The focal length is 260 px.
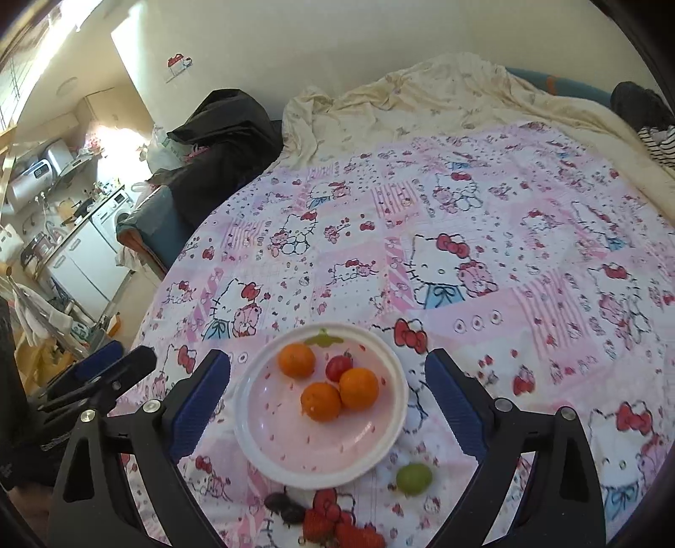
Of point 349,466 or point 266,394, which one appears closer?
point 349,466

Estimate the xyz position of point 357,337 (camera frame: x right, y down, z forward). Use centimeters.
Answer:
(3.6, 6.7, 29.8)

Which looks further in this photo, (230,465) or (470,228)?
(470,228)

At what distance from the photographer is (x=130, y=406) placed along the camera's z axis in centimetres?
29.7

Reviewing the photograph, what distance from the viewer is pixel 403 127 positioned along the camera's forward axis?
0.808 m

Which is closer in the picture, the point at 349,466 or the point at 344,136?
the point at 349,466

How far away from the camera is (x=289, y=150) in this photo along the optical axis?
1031 mm

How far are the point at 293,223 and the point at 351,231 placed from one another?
0.462 feet

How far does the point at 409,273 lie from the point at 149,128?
3.200 m

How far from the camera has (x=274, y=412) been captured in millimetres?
277

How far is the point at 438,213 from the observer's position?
0.396 metres

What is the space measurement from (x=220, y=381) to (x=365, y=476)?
0.614 feet

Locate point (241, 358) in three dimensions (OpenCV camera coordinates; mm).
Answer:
(-116, 107, 328)

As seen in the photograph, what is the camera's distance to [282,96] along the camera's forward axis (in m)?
1.175

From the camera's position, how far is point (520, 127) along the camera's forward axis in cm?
53.8

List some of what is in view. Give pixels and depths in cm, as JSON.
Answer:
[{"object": "green grape", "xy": [414, 478], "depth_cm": 16.3}]

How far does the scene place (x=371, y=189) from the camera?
52.1cm

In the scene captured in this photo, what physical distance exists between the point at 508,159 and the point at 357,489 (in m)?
0.665
